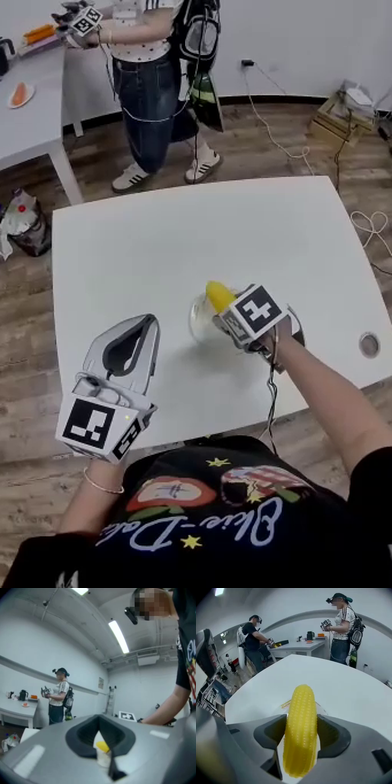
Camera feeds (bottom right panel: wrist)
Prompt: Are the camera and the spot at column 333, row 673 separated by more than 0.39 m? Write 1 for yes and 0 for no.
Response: 0

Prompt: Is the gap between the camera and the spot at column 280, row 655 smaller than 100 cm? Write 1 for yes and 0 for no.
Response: 0

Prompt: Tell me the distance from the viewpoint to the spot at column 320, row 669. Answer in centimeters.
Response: 25.9 cm

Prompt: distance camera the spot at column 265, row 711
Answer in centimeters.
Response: 17.4 cm

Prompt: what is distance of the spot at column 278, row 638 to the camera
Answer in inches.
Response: 72.4 in

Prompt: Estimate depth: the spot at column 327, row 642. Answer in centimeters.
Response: 104.2 cm

